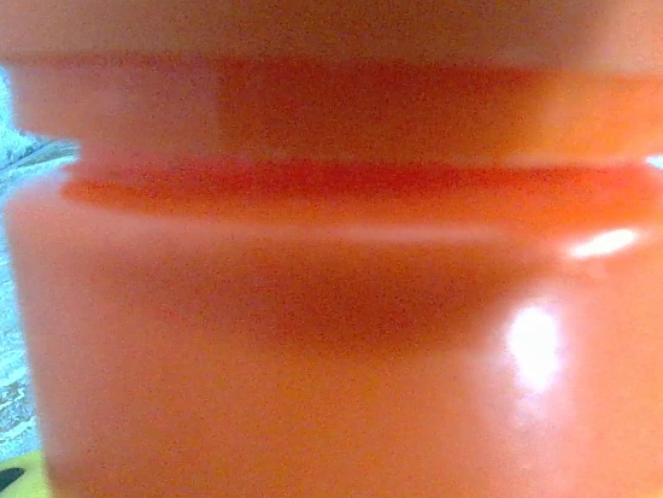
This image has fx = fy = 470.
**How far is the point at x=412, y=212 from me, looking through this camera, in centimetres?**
around 4.3 cm

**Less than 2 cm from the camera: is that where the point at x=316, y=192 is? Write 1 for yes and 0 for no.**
0

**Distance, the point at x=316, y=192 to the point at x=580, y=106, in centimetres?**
around 2.7 cm

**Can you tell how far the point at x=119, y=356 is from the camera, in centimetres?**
around 5.0 cm

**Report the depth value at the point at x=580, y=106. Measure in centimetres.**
around 4.5 cm

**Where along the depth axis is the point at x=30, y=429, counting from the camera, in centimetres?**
around 35.8 cm

